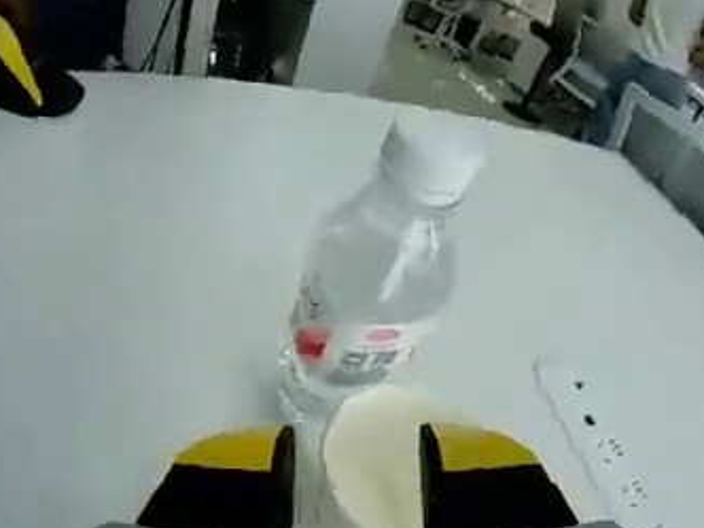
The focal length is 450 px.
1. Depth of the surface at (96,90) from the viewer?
About 448 millimeters
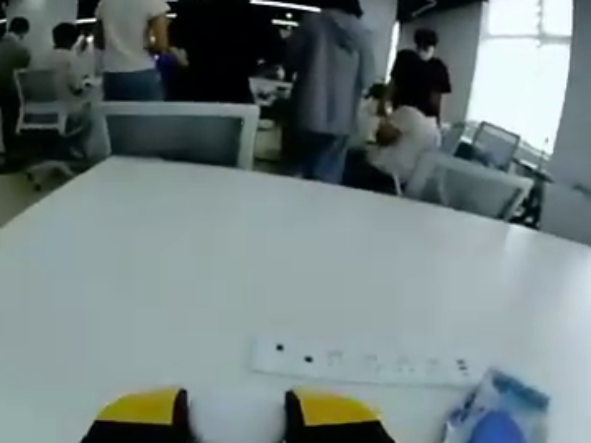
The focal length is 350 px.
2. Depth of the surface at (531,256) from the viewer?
About 662 millimeters
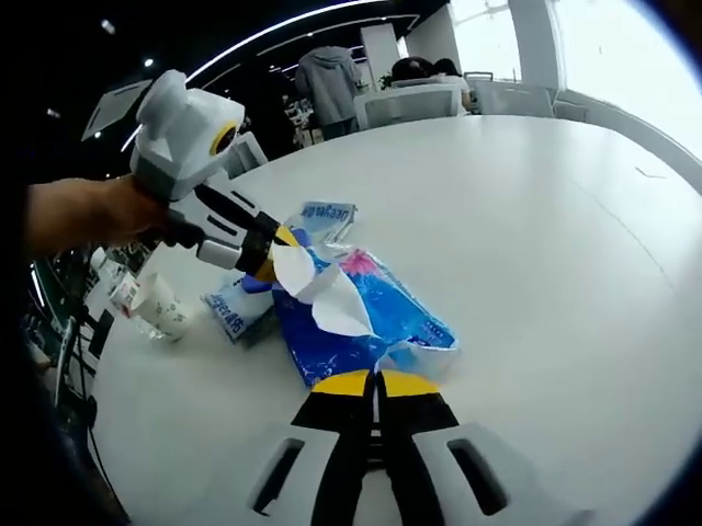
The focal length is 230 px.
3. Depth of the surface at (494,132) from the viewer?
About 534 millimeters
